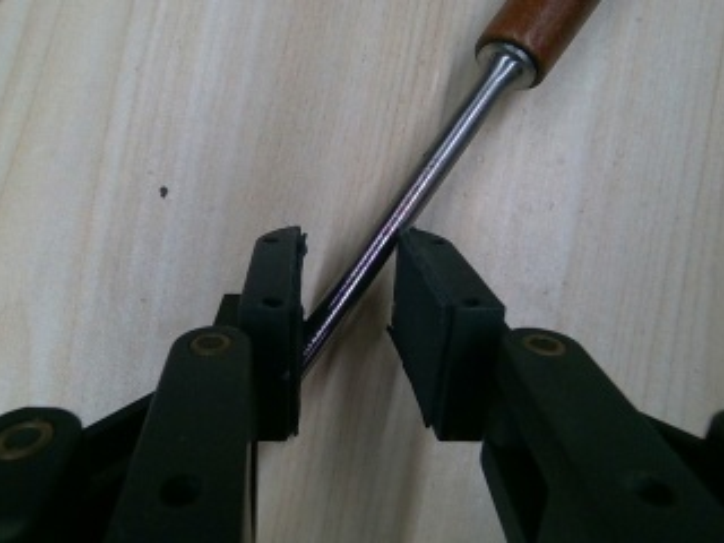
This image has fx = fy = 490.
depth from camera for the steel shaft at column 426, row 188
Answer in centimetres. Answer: 10.5
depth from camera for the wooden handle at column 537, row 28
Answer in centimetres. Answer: 11.3
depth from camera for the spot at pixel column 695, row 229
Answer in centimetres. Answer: 12.7
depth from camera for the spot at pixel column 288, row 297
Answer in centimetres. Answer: 8.0
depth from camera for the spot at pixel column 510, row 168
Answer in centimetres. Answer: 12.7
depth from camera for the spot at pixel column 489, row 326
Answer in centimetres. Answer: 7.8
